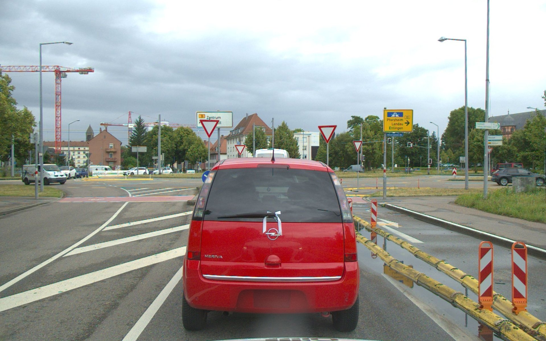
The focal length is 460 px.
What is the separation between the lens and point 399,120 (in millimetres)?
23380

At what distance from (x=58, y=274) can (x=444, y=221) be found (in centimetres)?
1030

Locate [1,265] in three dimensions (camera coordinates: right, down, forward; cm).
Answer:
(-461, 155, 766)

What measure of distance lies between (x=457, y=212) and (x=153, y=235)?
9787mm

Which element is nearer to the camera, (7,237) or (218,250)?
(218,250)

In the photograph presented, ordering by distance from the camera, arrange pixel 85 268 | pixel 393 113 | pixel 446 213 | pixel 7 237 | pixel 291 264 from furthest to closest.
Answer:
pixel 393 113 → pixel 446 213 → pixel 7 237 → pixel 85 268 → pixel 291 264

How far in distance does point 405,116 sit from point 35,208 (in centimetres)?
1771

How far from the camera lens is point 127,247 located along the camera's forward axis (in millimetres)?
9069

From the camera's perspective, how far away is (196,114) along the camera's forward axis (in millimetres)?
22529

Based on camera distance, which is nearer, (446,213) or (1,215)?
(446,213)

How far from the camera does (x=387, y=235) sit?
10.7m

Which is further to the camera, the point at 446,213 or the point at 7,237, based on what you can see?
the point at 446,213

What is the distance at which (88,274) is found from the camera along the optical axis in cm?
676

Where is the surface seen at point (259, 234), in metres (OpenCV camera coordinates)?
(-0.15, 0.54, 3.90)

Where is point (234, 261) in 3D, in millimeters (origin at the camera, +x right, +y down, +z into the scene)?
(-366, 755, 3885)

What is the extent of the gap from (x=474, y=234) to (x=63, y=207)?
1606 cm

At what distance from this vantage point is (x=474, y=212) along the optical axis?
15190mm

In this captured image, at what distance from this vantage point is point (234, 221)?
387 cm

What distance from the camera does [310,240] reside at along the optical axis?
3.90 m

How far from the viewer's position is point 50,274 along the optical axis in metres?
6.79

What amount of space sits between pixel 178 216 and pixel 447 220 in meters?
8.18

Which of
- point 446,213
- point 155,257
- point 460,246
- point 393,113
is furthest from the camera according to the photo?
point 393,113

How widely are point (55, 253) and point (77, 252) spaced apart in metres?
0.39
